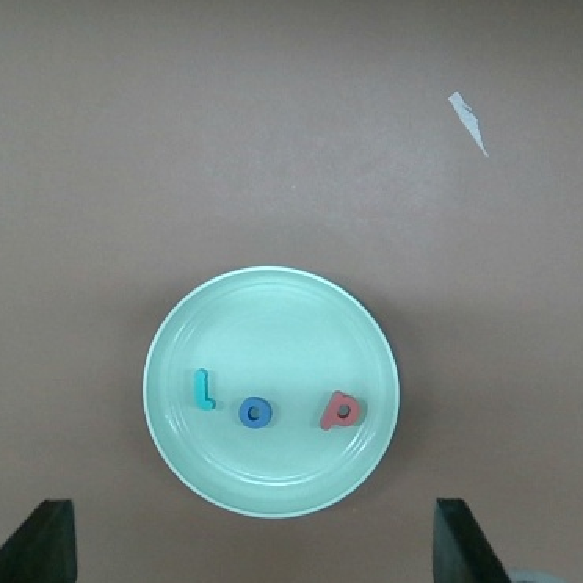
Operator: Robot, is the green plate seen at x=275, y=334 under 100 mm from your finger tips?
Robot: no
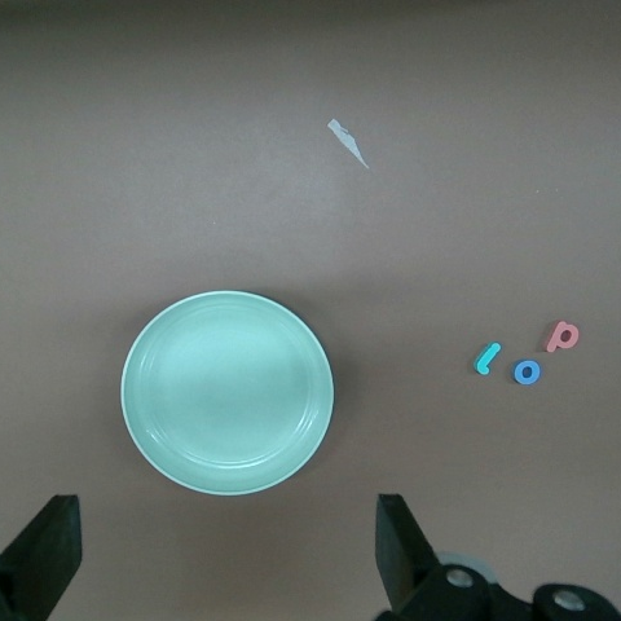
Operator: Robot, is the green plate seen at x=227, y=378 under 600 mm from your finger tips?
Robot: yes
